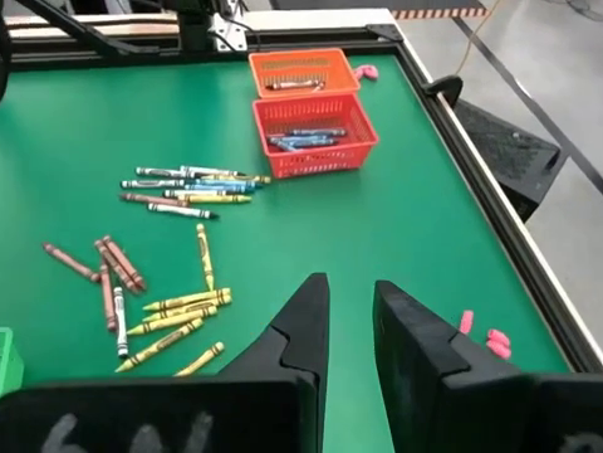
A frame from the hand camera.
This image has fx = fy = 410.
How much farther away does the spot at [221, 116] sit than the spot at [347, 209]? Measure in inches. Just the number. Answer: 4.4
What's the range from the camera to the spot at [62, 374]? Measure in inches. Just the number. Answer: 15.7
Which is farther out, the spot at [94, 248] or the spot at [447, 68]? Answer: spot at [447, 68]
What distance is the spot at [408, 220] from the camera at? Measure in inches. Just the number. Answer: 20.9
What distance is the spot at [289, 351] from the camera at? Measure in inches. Just the number. Answer: 2.6
Any idea how far the spot at [447, 68] is from the spot at [347, 209]? Measure in inches. Just the number. Answer: 92.4
From the spot at [289, 351], how far is the spot at [94, 248]? Measure in inches. Just the number. Answer: 19.1
